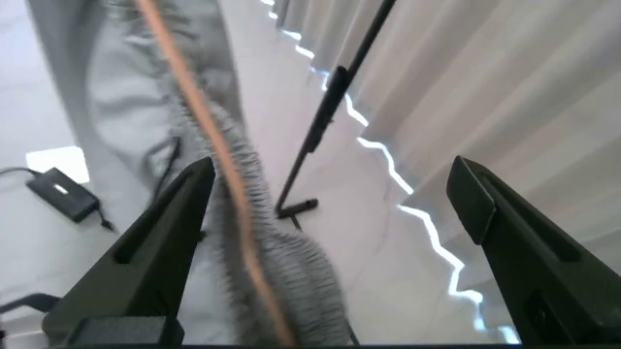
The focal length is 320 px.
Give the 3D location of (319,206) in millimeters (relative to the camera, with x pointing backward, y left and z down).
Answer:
(-1339, -51, 136)

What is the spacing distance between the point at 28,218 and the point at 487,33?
159.6 cm

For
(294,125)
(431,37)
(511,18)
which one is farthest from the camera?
(294,125)

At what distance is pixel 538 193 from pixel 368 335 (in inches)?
29.69

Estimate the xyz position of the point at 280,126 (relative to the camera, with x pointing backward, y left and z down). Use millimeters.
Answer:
(-1508, 129, -228)

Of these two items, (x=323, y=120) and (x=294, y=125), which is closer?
(x=323, y=120)

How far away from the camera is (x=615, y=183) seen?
842mm

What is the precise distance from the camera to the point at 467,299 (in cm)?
130.5

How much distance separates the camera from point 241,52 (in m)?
1.70

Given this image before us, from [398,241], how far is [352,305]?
1.192 ft

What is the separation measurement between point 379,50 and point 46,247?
4.846ft

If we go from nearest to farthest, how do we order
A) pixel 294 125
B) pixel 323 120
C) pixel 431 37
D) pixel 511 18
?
pixel 323 120, pixel 511 18, pixel 431 37, pixel 294 125

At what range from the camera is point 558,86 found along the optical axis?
90.4 cm

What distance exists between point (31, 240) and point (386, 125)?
1423 millimetres

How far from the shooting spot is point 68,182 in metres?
1.03

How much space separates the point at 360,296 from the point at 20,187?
3.986 feet

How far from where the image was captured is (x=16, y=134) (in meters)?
1.08

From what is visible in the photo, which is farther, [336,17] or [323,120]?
[336,17]

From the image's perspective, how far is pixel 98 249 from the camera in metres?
0.99

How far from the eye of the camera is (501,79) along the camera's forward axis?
3.416 feet

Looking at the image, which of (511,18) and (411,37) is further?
(411,37)

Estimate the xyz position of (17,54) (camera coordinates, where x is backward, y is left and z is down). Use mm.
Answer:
(-1232, 1153, -474)

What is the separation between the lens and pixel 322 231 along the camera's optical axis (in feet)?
4.21
